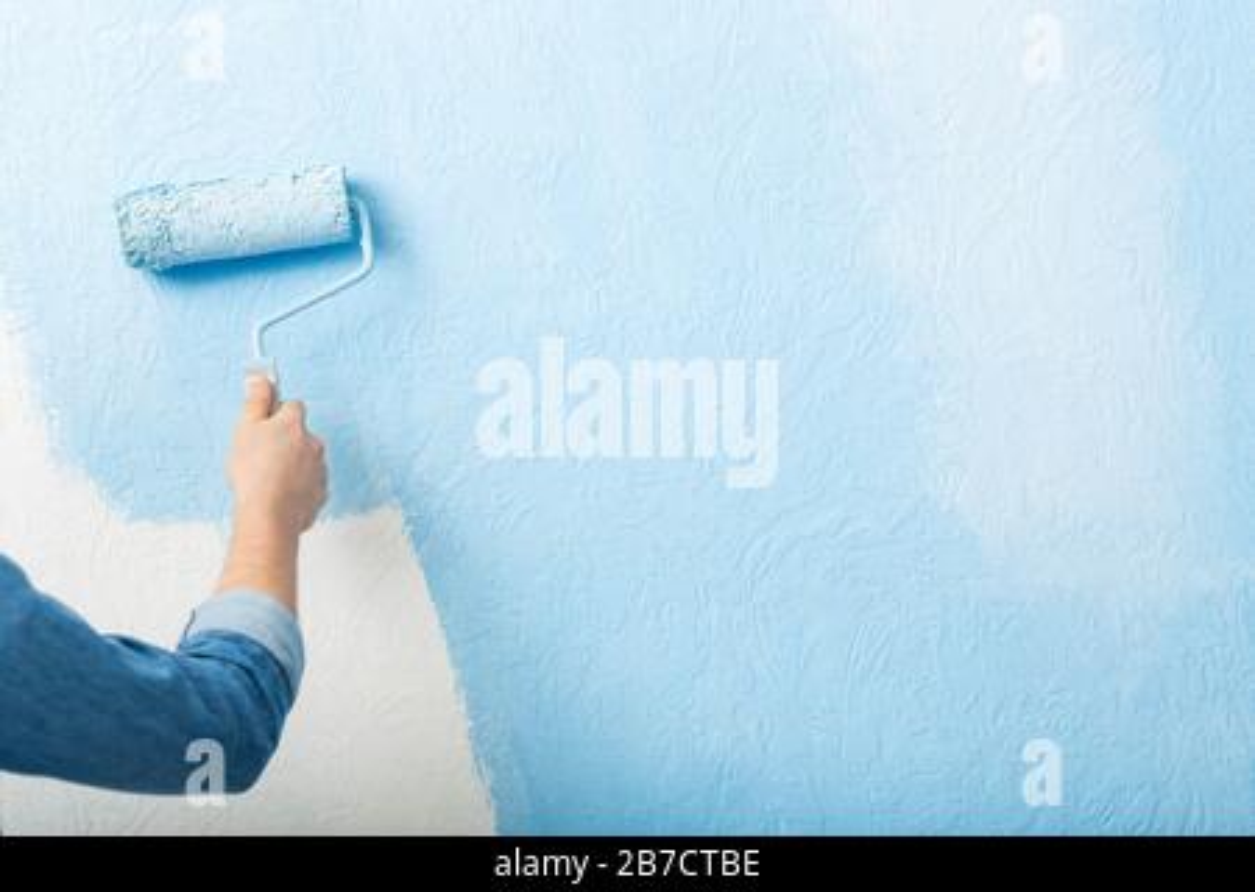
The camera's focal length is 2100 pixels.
Does a 0.4m opening suffice to grasp the paint roller across its width?
Yes
